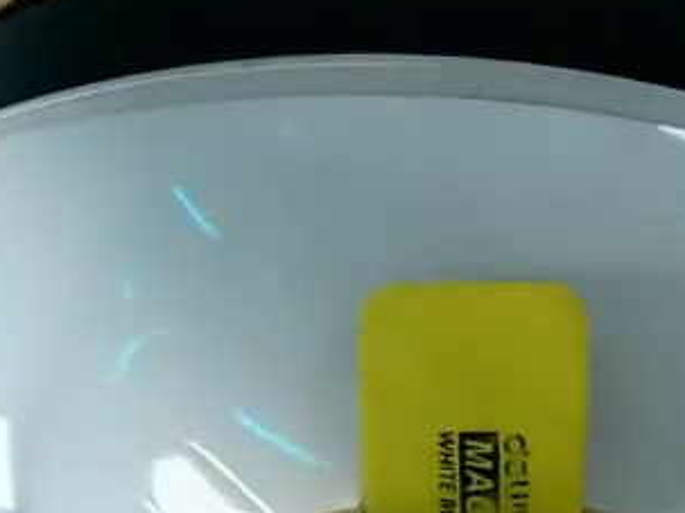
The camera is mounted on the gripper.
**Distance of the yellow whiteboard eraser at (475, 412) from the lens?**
8.3 centimetres

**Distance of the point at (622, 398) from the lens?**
10.8 centimetres

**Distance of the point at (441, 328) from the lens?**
8.9 centimetres

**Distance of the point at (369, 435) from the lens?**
8.7 centimetres

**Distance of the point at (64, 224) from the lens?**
15.9 centimetres

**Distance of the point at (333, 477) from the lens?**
11.9 centimetres

